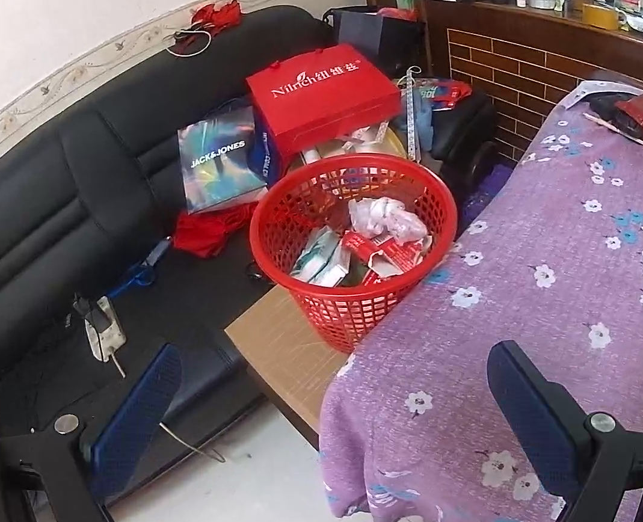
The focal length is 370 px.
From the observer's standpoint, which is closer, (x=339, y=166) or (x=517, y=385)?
(x=517, y=385)

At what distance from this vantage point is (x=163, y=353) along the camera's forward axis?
0.098m

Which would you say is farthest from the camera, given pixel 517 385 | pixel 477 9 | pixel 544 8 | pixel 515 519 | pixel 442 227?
pixel 477 9

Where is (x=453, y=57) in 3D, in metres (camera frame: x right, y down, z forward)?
(0.460, -0.706, 1.092)

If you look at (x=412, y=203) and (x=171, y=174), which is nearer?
(x=412, y=203)

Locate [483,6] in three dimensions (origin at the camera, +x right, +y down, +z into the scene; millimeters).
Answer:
(484, -758, 840)

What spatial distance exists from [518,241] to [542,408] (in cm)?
29.9

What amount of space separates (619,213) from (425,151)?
68.8cm

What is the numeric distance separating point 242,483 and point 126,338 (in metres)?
0.518

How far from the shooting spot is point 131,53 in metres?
0.992

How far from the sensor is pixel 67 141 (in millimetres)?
835

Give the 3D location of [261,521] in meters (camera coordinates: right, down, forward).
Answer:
(-0.168, 0.713, 0.820)

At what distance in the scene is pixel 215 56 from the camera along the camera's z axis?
0.999 m

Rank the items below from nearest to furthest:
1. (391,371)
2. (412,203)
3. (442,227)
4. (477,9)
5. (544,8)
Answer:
(391,371) < (442,227) < (412,203) < (544,8) < (477,9)

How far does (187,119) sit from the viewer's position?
997mm

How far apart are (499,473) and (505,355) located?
17.4 centimetres

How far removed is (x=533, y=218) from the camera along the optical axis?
0.345m

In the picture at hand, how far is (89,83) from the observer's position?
0.949 metres

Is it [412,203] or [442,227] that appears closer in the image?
[442,227]

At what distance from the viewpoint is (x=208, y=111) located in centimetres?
102.2

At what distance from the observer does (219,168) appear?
36.45 inches

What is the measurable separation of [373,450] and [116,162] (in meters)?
1.001

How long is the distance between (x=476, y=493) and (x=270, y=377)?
0.319m
